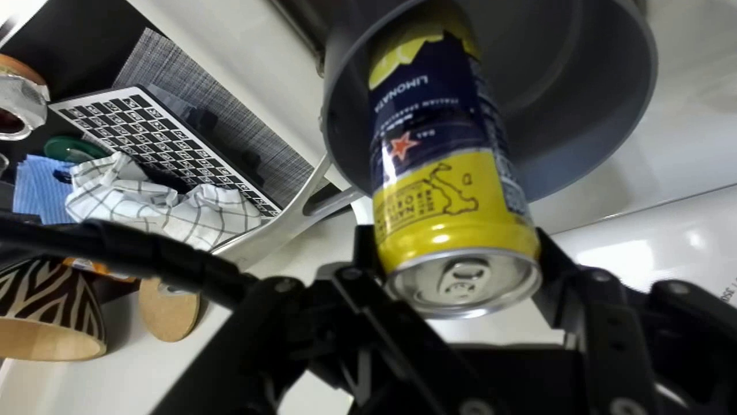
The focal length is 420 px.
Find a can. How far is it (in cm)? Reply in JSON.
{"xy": [432, 132], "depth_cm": 15.2}
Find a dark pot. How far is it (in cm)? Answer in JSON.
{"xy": [570, 116], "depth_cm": 26.4}
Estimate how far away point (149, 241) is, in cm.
13.0
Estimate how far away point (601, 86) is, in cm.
23.6
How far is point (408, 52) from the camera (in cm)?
17.9
